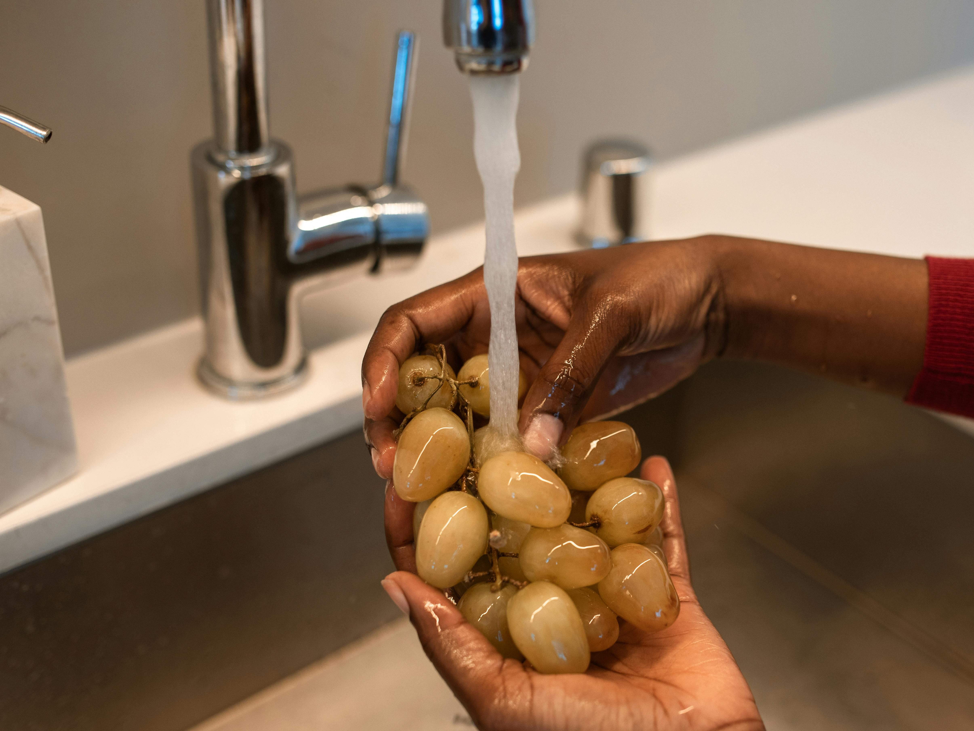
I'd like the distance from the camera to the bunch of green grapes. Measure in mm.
469 millimeters
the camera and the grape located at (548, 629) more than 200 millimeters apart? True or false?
true
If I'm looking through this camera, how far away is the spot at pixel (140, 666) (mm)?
588 millimeters
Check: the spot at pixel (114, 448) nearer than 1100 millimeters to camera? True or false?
true
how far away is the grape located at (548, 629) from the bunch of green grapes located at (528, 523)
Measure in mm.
33 millimeters
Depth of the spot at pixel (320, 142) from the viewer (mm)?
657 millimeters
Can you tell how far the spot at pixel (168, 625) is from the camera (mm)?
592 millimeters
